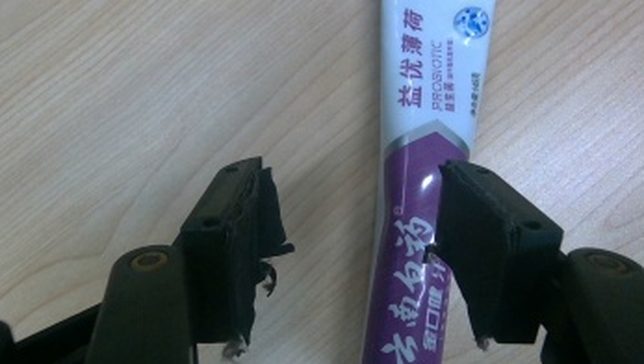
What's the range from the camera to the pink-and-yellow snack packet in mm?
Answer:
no pink-and-yellow snack packet in view
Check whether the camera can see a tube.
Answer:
yes
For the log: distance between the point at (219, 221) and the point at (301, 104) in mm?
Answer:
roughly 96 millimetres
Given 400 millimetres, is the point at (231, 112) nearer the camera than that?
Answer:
yes
